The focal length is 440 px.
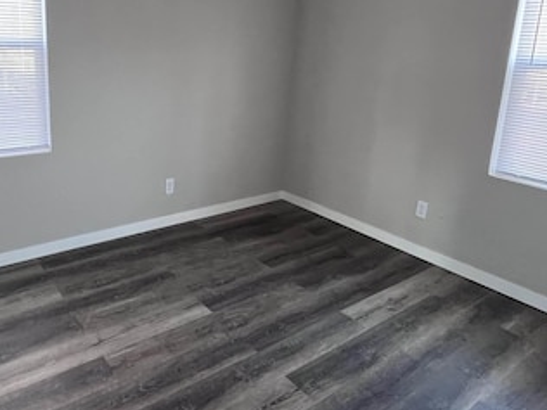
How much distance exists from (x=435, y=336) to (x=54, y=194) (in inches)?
100.0

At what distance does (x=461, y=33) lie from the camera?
10.0 feet

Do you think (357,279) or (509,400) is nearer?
(509,400)

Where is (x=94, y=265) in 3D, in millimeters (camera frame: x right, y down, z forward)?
(-1254, 405, 2982)

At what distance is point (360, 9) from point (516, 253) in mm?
2069

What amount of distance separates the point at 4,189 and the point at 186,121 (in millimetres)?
1475

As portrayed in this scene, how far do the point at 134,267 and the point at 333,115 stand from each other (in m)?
2.14

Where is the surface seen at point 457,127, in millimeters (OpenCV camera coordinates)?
(1221, -562, 3215)

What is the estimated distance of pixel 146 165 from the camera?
3411 mm

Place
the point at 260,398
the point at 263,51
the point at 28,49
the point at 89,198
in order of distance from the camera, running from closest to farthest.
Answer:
the point at 260,398 → the point at 28,49 → the point at 89,198 → the point at 263,51

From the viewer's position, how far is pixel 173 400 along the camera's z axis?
202 centimetres

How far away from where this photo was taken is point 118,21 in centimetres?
287

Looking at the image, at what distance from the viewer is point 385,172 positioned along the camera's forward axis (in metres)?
3.70

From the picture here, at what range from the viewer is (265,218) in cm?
407

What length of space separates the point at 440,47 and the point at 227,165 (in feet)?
6.36

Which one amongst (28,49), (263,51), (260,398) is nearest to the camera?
(260,398)

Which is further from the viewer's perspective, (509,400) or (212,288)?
(212,288)

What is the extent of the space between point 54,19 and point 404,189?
281 centimetres

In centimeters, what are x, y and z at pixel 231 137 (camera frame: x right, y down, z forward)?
(-41, -63, 395)

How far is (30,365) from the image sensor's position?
2.09 metres

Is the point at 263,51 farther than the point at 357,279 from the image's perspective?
Yes

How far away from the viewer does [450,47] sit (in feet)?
10.2

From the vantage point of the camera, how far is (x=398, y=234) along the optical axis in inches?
146
